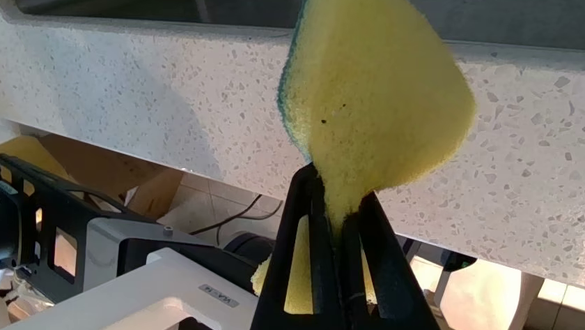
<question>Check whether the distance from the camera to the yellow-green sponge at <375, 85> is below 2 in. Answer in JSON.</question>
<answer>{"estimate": false}</answer>
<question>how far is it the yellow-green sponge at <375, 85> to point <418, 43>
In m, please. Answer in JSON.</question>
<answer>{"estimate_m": 0.019}</answer>
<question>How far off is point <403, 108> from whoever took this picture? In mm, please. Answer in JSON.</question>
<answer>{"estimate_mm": 130}</answer>
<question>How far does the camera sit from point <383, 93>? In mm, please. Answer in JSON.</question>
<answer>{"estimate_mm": 129}</answer>
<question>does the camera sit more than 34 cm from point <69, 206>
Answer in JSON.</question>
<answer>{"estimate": true}</answer>
